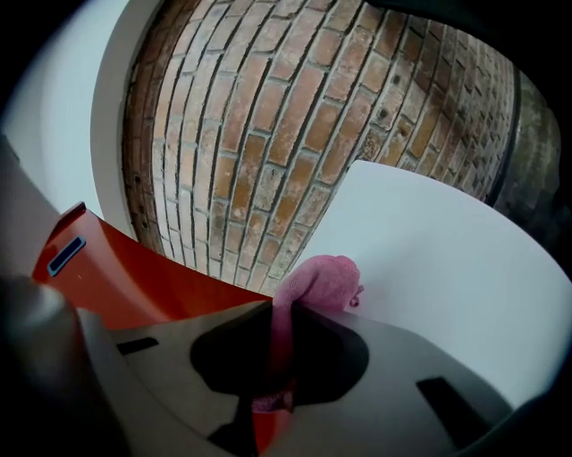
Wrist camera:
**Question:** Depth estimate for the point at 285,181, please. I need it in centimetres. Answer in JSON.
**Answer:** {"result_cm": 30.8}

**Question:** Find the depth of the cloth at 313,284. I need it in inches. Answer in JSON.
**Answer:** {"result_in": 4.1}

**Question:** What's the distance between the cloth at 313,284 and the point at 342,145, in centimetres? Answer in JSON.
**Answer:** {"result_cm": 30.2}

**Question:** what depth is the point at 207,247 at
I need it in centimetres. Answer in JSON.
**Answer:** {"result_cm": 44.9}

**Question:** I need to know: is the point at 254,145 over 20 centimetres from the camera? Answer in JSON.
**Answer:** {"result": true}

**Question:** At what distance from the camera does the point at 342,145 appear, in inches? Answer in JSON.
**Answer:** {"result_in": 9.9}

